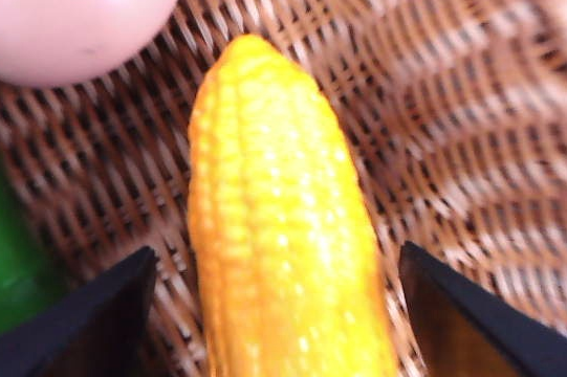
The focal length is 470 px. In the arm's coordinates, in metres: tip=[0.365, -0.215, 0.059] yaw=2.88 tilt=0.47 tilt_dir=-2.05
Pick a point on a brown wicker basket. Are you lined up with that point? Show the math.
Brown wicker basket: at (460, 80)
Going straight down, the gripper lands at: (283, 257)
Offset right in the picture ≈ 0.049 m
Offset up in the picture ≈ 0.047 m
Picture right, in the arm's axes = (cos(yaw), sin(yaw)) = (cos(2.88), sin(2.88)) = (-0.966, 0.259)
Picture up, in the arm's axes = (-sin(yaw), cos(yaw)) = (-0.259, -0.966)
Move = offset right · picture right + offset up · picture up = 0.049 · (-0.966, 0.259) + 0.047 · (-0.259, -0.966) = (-0.060, -0.033) m
Target = tip + move = (0.365, -0.215) + (-0.060, -0.033) = (0.305, -0.248) m
Length of the move = √((-0.060)² + (-0.033)²) = 0.068 m
Lined up (within 0.02 m)? 0.068 ≥ 0.02, so no
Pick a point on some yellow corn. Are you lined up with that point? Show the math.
Yellow corn: at (282, 238)
Going straight down, the gripper lands at: (283, 257)
Offset right in the picture ≈ -0.003 m
Offset up in the picture ≈ 0.007 m
Picture right, in the arm's axes = (cos(yaw), sin(yaw)) = (cos(2.88), sin(2.88)) = (-0.966, 0.259)
Picture up, in the arm's axes = (-sin(yaw), cos(yaw)) = (-0.259, -0.966)
Move = offset right · picture right + offset up · picture up = -0.003 · (-0.966, 0.259) + 0.007 · (-0.259, -0.966) = (0.001, -0.008) m
Target = tip + move = (0.365, -0.215) + (0.001, -0.008) = (0.366, -0.223) m
Length of the move = √(0.001² + (-0.008)²) = 0.008 m
Lined up (within 0.02 m)? 0.008 < 0.02, so yes
